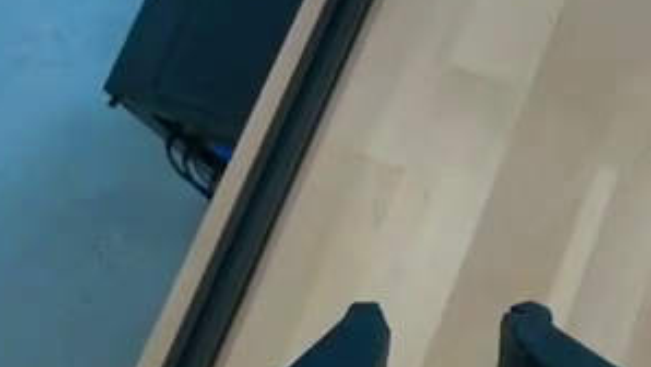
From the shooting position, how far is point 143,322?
119.6cm

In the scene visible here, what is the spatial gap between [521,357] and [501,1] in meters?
0.346

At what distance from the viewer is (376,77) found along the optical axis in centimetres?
39.7

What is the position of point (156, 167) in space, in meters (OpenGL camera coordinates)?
(-0.295, 0.028, -1.272)

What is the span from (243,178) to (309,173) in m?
0.036

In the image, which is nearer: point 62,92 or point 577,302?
point 577,302

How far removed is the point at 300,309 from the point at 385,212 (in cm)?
6.8

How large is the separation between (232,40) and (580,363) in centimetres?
75.0

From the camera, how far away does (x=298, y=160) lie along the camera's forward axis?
1.259ft

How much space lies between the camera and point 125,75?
803 millimetres

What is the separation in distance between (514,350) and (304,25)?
1.068 feet

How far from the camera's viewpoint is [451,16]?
40.1 centimetres

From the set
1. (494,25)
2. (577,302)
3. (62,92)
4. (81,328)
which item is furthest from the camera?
(62,92)

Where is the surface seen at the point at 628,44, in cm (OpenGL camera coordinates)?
(16.8, 7.7, -38.5)

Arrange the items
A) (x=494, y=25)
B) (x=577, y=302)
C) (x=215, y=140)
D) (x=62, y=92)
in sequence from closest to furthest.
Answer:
(x=577, y=302) → (x=494, y=25) → (x=215, y=140) → (x=62, y=92)

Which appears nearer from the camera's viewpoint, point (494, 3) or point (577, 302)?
point (577, 302)

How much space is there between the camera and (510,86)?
38.7 cm

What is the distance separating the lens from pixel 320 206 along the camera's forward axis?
38.3cm

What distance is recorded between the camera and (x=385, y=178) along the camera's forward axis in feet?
1.255

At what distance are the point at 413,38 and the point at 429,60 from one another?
16 mm

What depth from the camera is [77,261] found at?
124.7 cm

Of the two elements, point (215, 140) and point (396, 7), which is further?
point (215, 140)

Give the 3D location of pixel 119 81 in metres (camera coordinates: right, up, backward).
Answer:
(-0.226, 0.112, -0.804)
